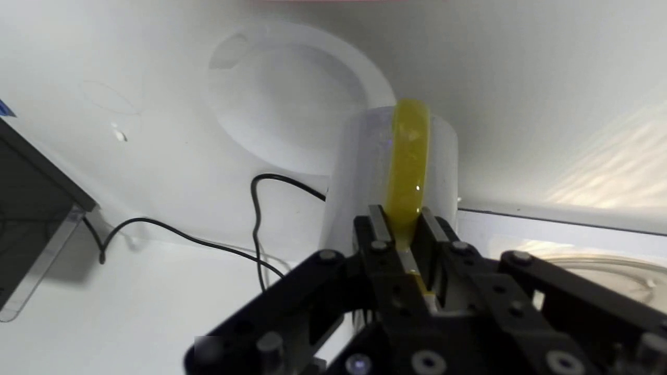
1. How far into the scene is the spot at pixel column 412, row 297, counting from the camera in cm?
Approximately 9.3 cm.
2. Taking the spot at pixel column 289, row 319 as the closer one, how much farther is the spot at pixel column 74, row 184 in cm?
Approximately 50.9 cm.
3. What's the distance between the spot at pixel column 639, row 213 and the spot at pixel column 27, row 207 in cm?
Approximately 80.9 cm.
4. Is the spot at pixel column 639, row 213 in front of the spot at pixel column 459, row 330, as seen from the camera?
No.
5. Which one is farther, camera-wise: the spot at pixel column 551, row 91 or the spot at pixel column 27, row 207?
The spot at pixel column 27, row 207.
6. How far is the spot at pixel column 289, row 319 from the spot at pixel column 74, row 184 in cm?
Approximately 66.1 cm.
